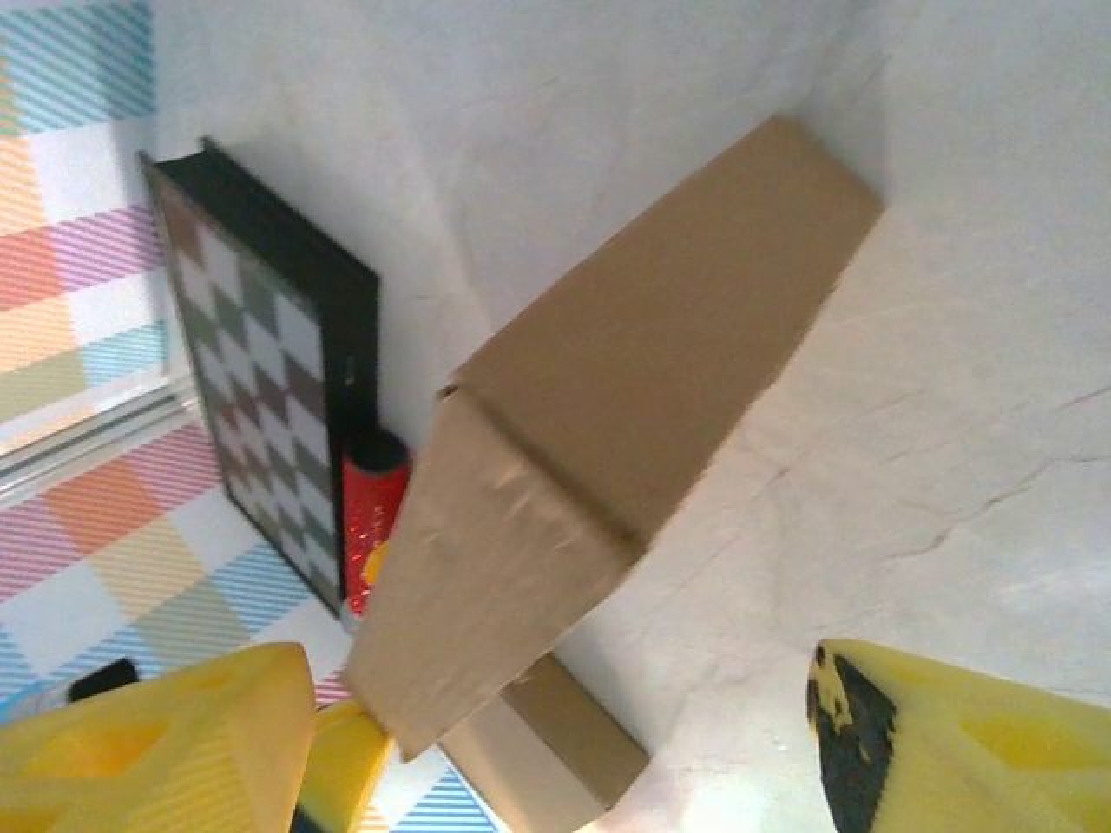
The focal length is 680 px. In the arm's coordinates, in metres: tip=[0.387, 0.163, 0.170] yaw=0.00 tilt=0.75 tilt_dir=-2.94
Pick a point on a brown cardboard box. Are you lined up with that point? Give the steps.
Brown cardboard box: pixel (542, 750)
Spot straight below the gripper: (935, 305)
Offset right in the picture ≈ -0.126 m
Offset up in the picture ≈ -0.324 m
Picture right, in the arm's axes = (cos(yaw), sin(yaw)) = (cos(0.00), sin(0.00)) = (1.000, 0.000)
Picture up, in the arm's axes = (-sin(yaw), cos(yaw)) = (0.000, 1.000)
Move = offset right × picture right + offset up × picture up = -0.126 × (1.000, 0.000) + (-0.324) × (0.000, 1.000) = (-0.126, -0.324) m
New position = tip + move = (0.387, 0.163) + (-0.126, -0.324) = (0.261, -0.161) m
Length of the move = √((-0.126)² + (-0.324)²) = 0.348 m
Lined up (within 0.02 m)? 0.348 ≥ 0.02, so no
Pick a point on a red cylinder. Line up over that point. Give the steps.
Red cylinder: pixel (375, 460)
Spot straight below the gripper: (935, 305)
Offset right in the picture ≈ -0.275 m
Offset up in the picture ≈ -0.180 m
Picture right, in the arm's axes = (cos(yaw), sin(yaw)) = (cos(0.00), sin(0.00)) = (1.000, 0.000)
Picture up, in the arm's axes = (-sin(yaw), cos(yaw)) = (0.000, 1.000)
Move = offset right × picture right + offset up × picture up = -0.275 × (1.000, 0.000) + (-0.180) × (0.000, 1.000) = (-0.275, -0.180) m
New position = tip + move = (0.387, 0.163) + (-0.275, -0.180) = (0.112, -0.017) m
Length of the move = √((-0.275)² + (-0.180)²) = 0.329 m
Lined up already (within 0.02 m)? 0.329 ≥ 0.02, so no
